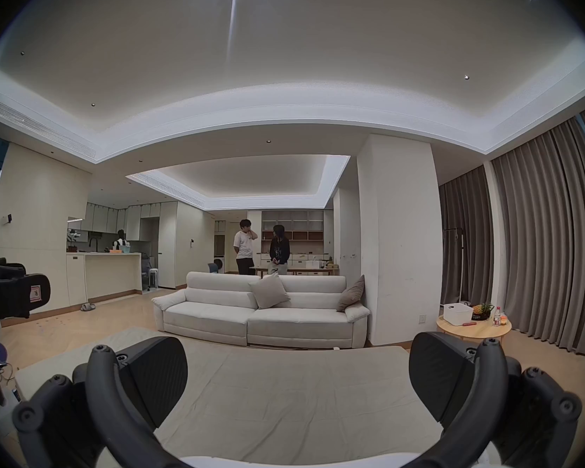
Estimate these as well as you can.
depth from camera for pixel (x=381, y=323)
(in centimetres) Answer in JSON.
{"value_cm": 175.1}
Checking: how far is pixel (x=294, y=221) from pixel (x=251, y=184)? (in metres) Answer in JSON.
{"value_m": 1.843}
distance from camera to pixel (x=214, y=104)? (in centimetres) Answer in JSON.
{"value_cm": 181.8}
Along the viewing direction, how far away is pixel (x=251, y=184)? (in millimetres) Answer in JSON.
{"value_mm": 4817}
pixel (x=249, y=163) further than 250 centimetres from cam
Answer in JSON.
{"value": true}
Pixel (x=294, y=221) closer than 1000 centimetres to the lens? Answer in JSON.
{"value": true}
